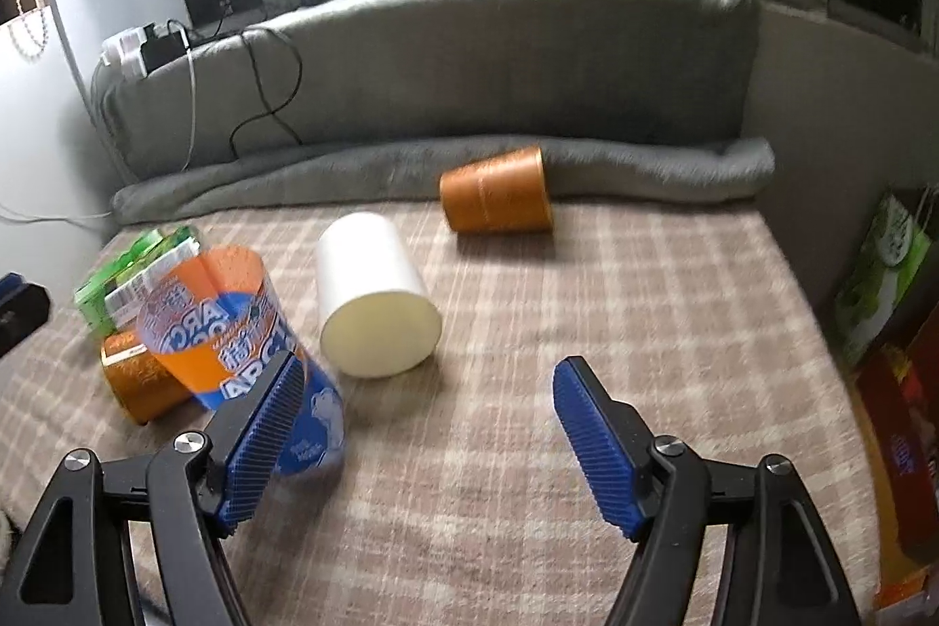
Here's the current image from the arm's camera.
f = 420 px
**Question:** To find the white cup at column 379, row 314 in the image after spotting the green packet at column 111, row 296, should I look left or right?
**Answer:** right

**Question:** Suppose the green packet at column 111, row 296 got nudged directly toward the white cup at column 379, row 314. Would it move to the left or right in the image?
**Answer:** right

